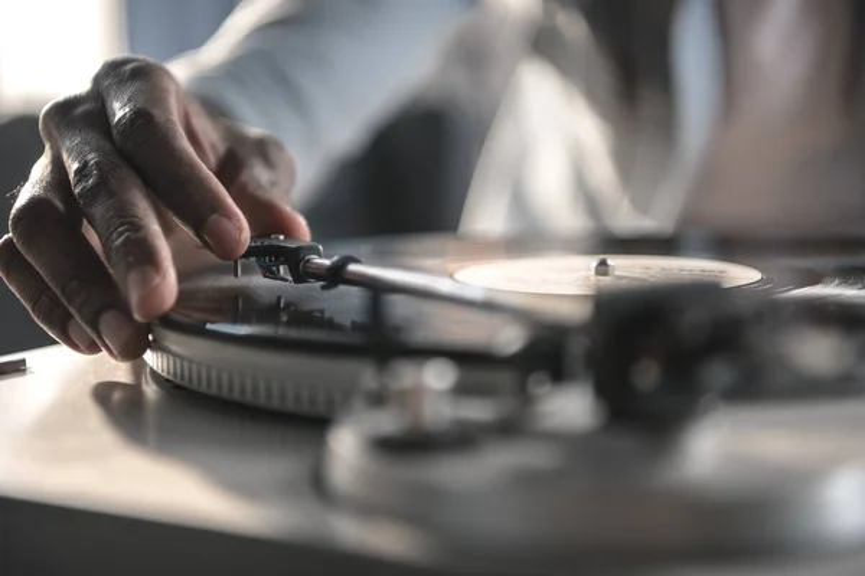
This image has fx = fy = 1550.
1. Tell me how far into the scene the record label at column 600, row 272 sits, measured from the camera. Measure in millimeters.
491 millimeters
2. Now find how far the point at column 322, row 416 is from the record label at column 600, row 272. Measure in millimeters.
149 millimeters
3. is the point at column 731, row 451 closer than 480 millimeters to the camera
Yep
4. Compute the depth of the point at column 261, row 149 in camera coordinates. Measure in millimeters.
611 millimeters
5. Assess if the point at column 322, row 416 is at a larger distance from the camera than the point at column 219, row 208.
Nope
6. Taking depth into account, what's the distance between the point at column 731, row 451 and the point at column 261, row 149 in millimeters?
330 millimeters
